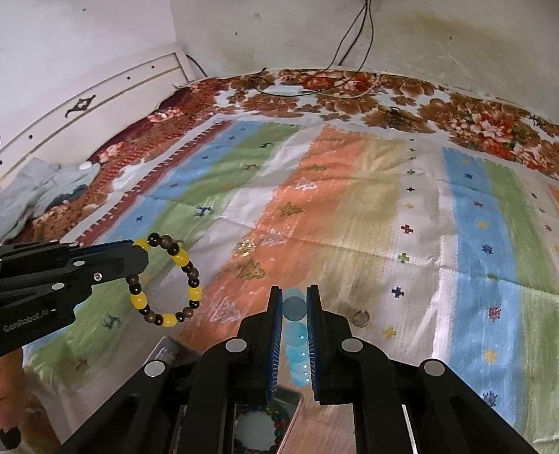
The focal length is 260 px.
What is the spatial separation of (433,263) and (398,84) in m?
0.75

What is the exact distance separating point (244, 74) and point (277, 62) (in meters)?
0.16

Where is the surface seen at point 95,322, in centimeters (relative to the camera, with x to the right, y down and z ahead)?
(-26.9, 13.4, 29.4)

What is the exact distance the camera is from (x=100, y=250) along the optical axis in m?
0.14

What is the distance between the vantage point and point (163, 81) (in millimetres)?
1011

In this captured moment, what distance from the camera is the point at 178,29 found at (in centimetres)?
98.7

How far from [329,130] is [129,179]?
535mm

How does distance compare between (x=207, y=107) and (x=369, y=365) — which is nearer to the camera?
(x=369, y=365)

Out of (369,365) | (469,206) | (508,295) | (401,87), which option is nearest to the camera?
(369,365)

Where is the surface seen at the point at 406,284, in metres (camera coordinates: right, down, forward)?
(0.161, 0.073, 0.302)

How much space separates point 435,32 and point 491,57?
0.758 ft

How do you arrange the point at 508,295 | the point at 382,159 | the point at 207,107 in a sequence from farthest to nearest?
the point at 207,107 → the point at 382,159 → the point at 508,295

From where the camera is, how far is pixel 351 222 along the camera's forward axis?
0.40 m

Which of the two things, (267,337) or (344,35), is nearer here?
(267,337)

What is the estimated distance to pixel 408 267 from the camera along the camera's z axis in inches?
12.57

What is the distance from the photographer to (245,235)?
0.40 meters

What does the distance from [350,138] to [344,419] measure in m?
0.58

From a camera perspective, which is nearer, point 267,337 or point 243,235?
point 267,337

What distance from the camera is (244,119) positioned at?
30.67 inches

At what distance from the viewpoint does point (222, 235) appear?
407mm

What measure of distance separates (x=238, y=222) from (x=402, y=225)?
25.9 cm

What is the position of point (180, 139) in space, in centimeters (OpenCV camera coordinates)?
(-29.8, -26.1, 72.5)

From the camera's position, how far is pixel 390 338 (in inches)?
10.01
